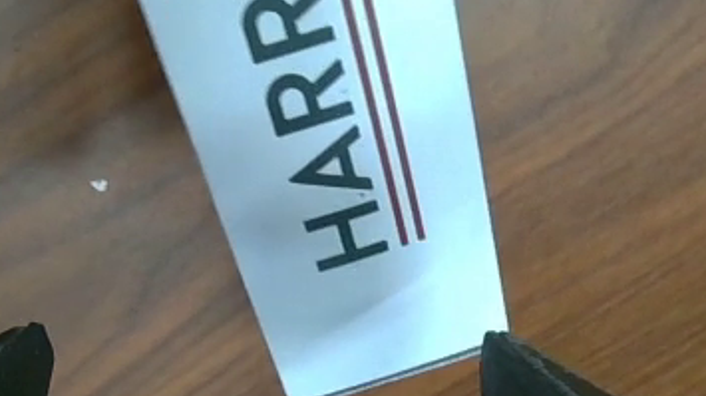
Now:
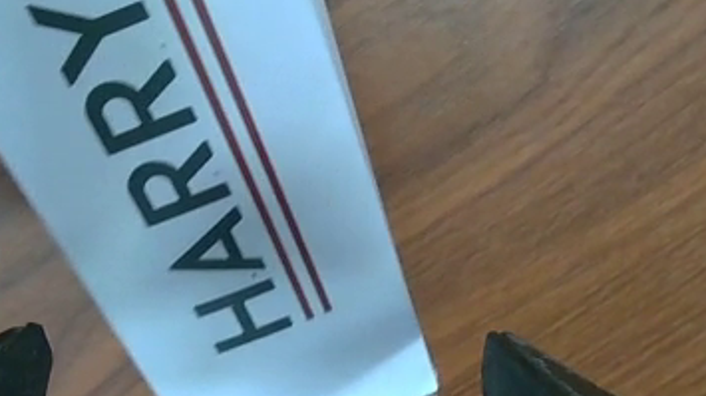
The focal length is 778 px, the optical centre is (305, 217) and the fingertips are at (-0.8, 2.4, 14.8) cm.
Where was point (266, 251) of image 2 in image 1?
[376, 172]
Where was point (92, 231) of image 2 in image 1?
[228, 137]
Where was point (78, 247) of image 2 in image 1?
[212, 153]
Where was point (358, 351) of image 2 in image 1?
[446, 281]
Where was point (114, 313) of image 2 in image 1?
[232, 223]
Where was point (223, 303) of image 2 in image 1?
[330, 220]
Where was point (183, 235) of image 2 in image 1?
[306, 148]
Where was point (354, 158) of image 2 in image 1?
[462, 90]
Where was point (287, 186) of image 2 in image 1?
[402, 110]
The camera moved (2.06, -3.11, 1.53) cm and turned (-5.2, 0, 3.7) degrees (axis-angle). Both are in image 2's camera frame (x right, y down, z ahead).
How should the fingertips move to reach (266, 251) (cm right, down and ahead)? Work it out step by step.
In image 1: (376, 172)
Lens distortion: small
With the camera's turn undone = (376, 172) rotated by (5.2, 0, -3.7) degrees = (371, 96)
Disparity in y = 96 - 251 = -155 px
Pixels from centre = 96 - 217 = -121 px
Depth = (focal length * move down - pixels from centre * move ahead) / disparity = (778 * (-3.11) - (-121) * 1.53) / (-155) = (-2419.58 - (-185.13)) / (-155) = -2234.45 / (-155) = 14.4 cm
Right of the camera = (x - centre x) * depth / focal length = (266 - 305) * 14.4 / 778 = -0.7 cm
Down from the camera = (y - centre y) * depth / focal length = (251 - 217) * 14.4 / 778 = 0.6 cm
From the fingertips = (right, down, depth) - fingertips = (-0.7, 0.6, 14.4) - (-0.8, 2.4, 14.8) = (0.1, -1.8, -0.4) cm
If I closed now, would that point be between the fingertips? maybe
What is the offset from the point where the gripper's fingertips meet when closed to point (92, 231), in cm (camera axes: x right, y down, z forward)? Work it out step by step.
In image 1: (228, 137)
Lens distortion: small
With the camera's turn undone = (228, 137) rotated by (5.2, 0, -3.7) degrees = (220, 70)
Disparity in y = 70 - 231 = -161 px
Pixels from centre = 70 - 217 = -147 px
Depth = (focal length * move down - pixels from centre * move ahead) / disparity = (778 * (-3.11) - (-147) * 1.53) / (-161) = (-2419.58 - (-224.91)) / (-161) = -2194.67 / (-161) = 13.6 cm
Right of the camera = (x - centre x) * depth / focal length = (92 - 305) * 13.6 / 778 = -3.7 cm
Down from the camera = (y - centre y) * depth / focal length = (231 - 217) * 13.6 / 778 = 0.2 cm
From the fingertips = (right, down, depth) - fingertips = (-3.7, 0.2, 13.6) - (-0.8, 2.4, 14.8) = (-2.9, -2.2, -1.2) cm
If I closed now, would that point be between the fingertips? no
